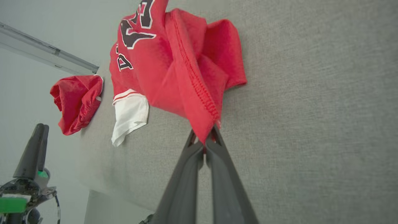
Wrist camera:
Compute the depth of the point at (273,20) in camera coordinates. 185 mm.
Find the depth of the point at (308,154). 136 mm.
I'm wondering how far the point at (308,154) is from the point at (273,20). 158 mm.
Depth of the point at (272,163) from the viewer? 151 mm.
Quick one: depth of the point at (42,144)? 231 mm.
Where along the depth axis is the point at (326,158), counting from the camera? 128 mm.
Need depth of the point at (29,72) from the camera. 890 mm.
Depth reading at the point at (97,153)? 404 mm.
